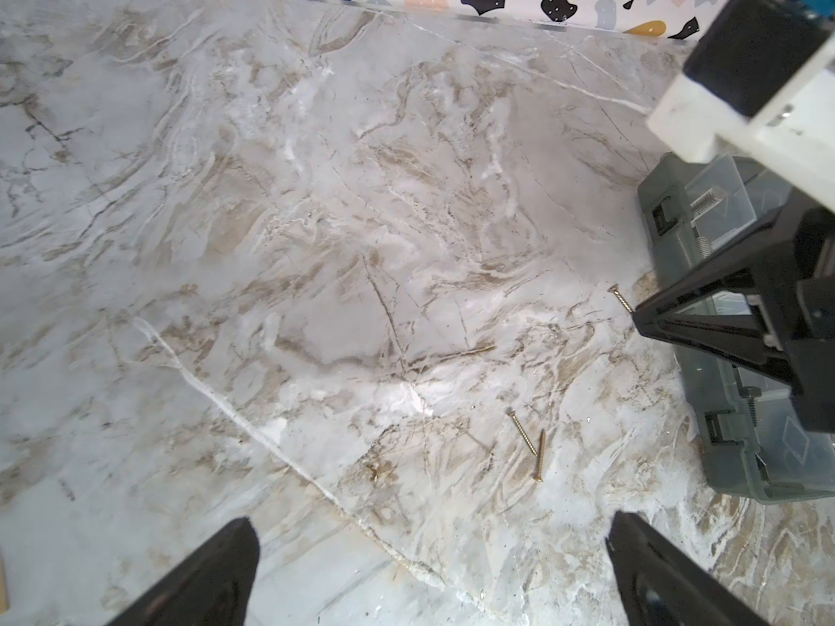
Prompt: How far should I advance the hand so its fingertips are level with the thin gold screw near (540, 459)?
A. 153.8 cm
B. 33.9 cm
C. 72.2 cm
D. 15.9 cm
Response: D. 15.9 cm

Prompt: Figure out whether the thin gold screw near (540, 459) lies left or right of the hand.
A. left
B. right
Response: B. right

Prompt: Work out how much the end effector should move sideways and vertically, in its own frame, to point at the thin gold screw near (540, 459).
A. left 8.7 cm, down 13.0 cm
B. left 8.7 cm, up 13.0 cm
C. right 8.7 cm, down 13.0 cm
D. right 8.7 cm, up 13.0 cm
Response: C. right 8.7 cm, down 13.0 cm

